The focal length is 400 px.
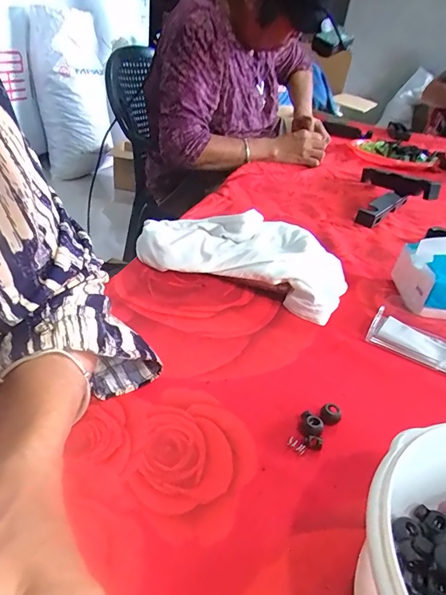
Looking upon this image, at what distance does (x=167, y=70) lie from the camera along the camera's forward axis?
81.3 centimetres

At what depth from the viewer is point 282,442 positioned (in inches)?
11.24

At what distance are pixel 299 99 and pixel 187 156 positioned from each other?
418 millimetres

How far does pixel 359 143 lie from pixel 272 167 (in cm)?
41.1

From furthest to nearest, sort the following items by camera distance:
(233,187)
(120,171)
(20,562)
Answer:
(120,171)
(233,187)
(20,562)

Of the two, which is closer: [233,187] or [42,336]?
[42,336]

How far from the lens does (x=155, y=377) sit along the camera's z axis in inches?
12.31

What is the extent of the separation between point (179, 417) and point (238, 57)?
825mm

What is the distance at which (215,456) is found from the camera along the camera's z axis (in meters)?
0.269

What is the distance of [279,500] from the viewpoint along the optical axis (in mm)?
249

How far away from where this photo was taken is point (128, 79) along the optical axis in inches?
37.75

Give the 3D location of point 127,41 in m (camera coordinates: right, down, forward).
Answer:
(-0.522, -1.394, 2.187)

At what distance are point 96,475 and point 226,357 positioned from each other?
0.485ft

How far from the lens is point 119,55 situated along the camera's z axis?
96.0 cm

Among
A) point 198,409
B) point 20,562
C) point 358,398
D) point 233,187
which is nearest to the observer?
point 20,562

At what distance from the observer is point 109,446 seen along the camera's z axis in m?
0.265

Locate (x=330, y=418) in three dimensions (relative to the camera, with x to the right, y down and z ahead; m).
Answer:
(0.081, 0.091, 0.301)

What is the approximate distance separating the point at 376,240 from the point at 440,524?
0.424 metres

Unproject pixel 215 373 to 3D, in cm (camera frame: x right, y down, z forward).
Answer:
(-0.6, 6.3, 33.5)

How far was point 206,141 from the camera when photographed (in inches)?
32.43

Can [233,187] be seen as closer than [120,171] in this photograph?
Yes

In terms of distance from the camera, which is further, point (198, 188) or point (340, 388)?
point (198, 188)

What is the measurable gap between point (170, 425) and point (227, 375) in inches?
2.73
